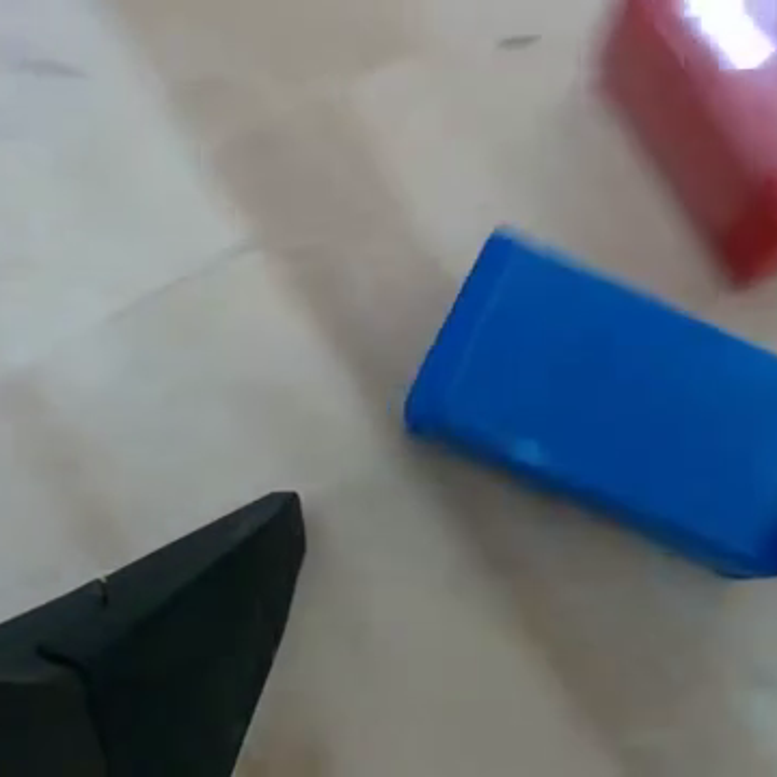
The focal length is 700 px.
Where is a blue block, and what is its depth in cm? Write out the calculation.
Position in the image: (585, 387)
Edge pixels: (587, 501), (674, 311)
Span in pixels = √((674 - 587)² + (501 - 311)²) = 209 px
Physical span ≈ 3.0 cm
Depth = focal length · physical span / span in pixels = 700 · 3.0 / 209 = 10.0 cm
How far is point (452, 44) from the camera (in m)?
0.127
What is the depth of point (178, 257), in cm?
11.0
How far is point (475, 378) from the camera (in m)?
0.096
